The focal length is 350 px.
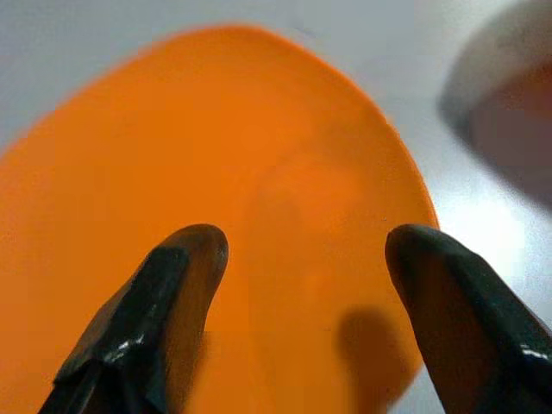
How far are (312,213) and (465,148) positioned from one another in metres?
0.077

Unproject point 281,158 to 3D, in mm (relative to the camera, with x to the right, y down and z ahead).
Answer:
(1, -23, 173)

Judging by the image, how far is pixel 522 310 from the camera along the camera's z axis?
0.206 ft

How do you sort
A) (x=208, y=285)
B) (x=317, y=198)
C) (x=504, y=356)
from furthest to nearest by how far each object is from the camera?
(x=317, y=198) → (x=208, y=285) → (x=504, y=356)

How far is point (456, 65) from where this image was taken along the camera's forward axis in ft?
0.629

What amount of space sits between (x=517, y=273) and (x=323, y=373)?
0.273 ft

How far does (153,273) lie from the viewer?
0.070m

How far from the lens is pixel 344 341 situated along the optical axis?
119 mm

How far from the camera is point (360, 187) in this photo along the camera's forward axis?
0.155 metres

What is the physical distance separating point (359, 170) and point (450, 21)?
12.8 centimetres

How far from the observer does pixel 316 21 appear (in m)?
0.235

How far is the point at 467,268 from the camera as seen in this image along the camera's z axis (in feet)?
0.233

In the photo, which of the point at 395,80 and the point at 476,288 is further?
the point at 395,80

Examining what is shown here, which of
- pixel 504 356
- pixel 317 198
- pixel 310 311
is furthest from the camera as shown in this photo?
pixel 317 198

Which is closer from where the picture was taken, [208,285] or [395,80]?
[208,285]

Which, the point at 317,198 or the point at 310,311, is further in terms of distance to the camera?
the point at 317,198

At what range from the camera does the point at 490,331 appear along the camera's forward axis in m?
0.061

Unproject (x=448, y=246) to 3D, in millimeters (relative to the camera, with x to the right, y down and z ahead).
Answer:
(38, 9, 79)

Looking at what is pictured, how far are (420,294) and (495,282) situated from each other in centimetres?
1.9

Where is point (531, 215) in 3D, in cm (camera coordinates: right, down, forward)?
(10.2, 0.4, 14.2)

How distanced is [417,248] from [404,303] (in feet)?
0.055

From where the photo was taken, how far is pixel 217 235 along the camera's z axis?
0.100m

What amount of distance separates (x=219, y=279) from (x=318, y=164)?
85 millimetres
